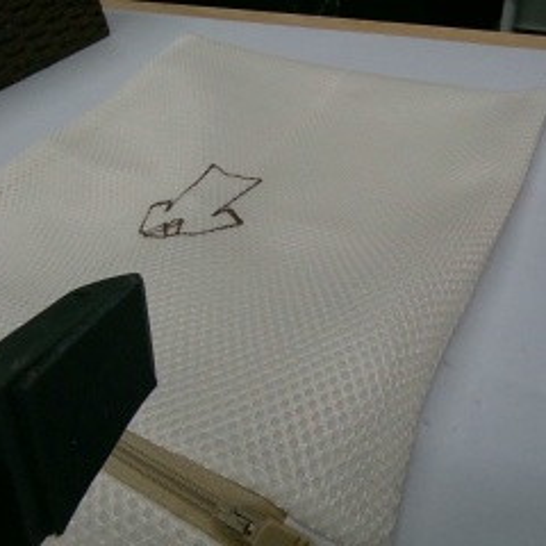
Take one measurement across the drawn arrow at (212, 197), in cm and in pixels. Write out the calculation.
Real span: about 5.8 cm
Edge pixels: (147, 212), (251, 189)
Span in the image = sqrt((251 - 147)^2 + (212 - 189)^2) = 107 px
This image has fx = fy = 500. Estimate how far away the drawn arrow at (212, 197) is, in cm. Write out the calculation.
Depth = focal length * real span / span in the image = 500 * 5.8 / 107 = 27.1 cm
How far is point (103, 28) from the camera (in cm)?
47.7
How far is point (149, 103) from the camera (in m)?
0.363
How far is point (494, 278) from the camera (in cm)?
22.3
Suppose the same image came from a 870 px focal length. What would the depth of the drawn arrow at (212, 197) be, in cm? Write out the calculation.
Depth = focal length * real span / span in the image = 870 * 5.8 / 107 = 47.2 cm
